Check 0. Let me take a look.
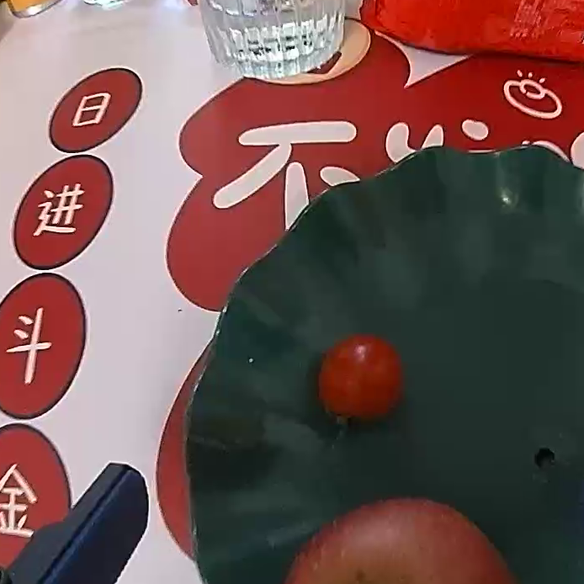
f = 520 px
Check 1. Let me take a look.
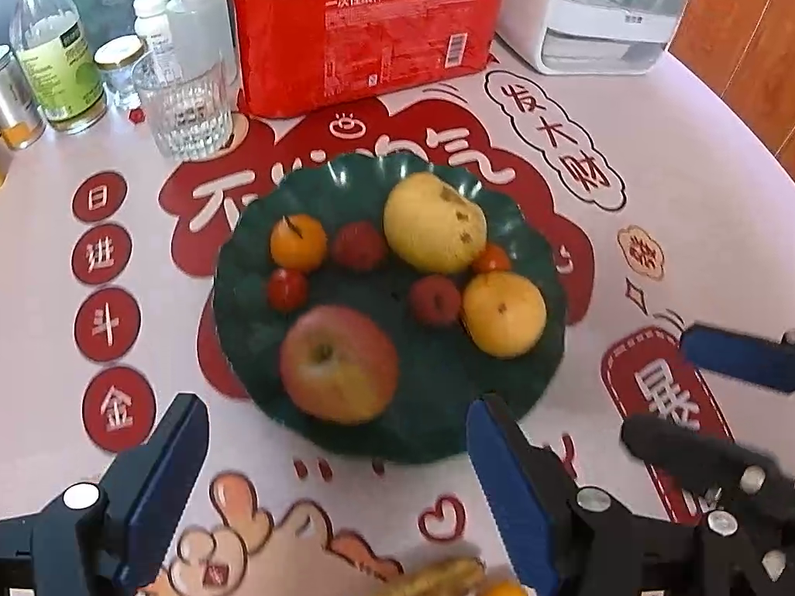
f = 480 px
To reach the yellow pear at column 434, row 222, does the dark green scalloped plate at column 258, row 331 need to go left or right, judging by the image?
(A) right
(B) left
A
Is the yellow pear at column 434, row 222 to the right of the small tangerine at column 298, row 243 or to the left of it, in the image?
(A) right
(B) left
A
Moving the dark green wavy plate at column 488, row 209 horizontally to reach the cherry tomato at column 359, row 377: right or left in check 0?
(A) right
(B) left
B
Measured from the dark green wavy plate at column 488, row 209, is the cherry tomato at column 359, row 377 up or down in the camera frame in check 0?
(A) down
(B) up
A
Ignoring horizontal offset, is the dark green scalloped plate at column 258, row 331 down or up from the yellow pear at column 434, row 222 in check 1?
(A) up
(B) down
B
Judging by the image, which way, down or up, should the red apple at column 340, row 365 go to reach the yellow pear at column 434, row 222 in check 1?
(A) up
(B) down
A
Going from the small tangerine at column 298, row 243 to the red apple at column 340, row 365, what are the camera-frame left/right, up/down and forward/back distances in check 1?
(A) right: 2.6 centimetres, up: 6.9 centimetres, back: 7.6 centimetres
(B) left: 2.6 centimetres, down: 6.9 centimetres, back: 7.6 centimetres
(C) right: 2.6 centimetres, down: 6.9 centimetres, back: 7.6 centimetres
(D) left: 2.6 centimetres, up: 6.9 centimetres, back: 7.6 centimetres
C
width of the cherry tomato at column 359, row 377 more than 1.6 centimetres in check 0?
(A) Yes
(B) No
A
